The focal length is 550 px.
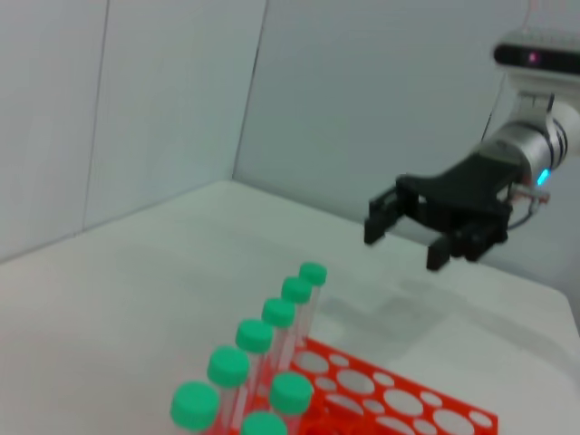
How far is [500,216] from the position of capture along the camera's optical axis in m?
0.428

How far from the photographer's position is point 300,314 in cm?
38.5

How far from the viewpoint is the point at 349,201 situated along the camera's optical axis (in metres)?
0.950

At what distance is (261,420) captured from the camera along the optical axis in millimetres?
246

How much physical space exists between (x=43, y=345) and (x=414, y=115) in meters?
0.646

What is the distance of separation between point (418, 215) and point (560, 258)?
51.1cm

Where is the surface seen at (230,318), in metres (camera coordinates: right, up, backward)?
(-0.053, -0.097, -0.547)

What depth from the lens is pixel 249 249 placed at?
0.718 m

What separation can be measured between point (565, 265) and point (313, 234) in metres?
0.399

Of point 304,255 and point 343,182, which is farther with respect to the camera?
point 343,182

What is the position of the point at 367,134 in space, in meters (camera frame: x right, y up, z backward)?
(0.137, 0.141, -0.909)

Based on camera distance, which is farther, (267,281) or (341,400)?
(267,281)

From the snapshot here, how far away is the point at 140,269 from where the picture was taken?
0.595m

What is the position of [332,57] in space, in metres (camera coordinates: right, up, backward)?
(0.078, 0.264, -0.896)

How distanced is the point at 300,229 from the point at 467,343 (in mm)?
303

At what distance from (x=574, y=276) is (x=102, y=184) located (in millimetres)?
711

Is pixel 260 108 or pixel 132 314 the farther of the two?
pixel 260 108

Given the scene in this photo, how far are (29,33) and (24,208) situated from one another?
0.167 metres

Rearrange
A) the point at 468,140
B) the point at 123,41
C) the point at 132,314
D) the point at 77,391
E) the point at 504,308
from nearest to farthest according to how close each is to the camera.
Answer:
the point at 77,391 < the point at 132,314 < the point at 123,41 < the point at 504,308 < the point at 468,140

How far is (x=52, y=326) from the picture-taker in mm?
467

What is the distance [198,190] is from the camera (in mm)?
887

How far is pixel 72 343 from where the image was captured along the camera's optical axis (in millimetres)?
453

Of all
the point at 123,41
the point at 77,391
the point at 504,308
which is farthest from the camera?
the point at 504,308
